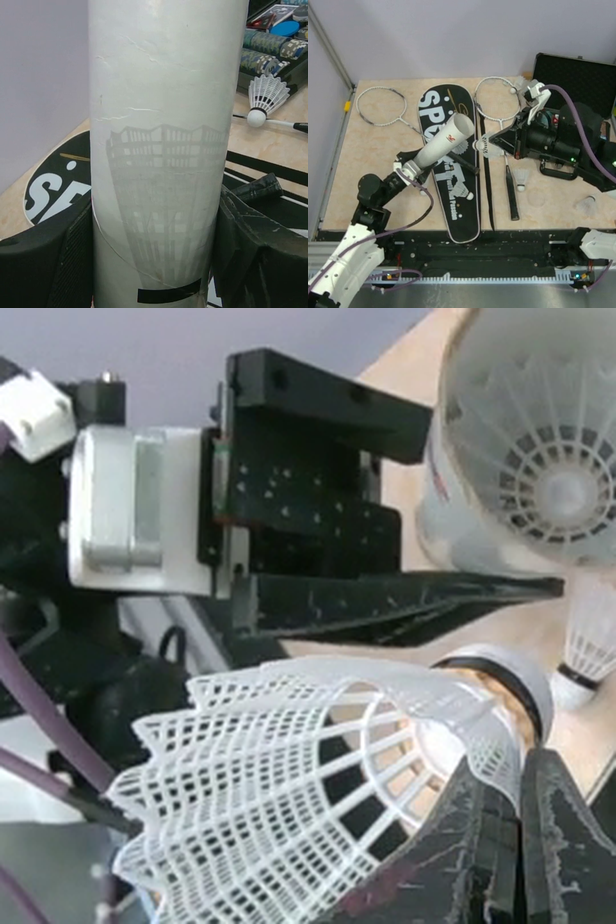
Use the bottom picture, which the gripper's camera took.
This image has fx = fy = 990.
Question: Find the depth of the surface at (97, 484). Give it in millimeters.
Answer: 317mm

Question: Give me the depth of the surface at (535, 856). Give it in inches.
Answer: 3.8in

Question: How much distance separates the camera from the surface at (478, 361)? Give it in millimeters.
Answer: 204mm

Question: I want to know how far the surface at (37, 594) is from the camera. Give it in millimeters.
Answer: 442mm

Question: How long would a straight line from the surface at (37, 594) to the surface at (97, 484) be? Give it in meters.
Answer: 0.137m

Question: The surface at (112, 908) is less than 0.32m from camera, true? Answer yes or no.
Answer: no

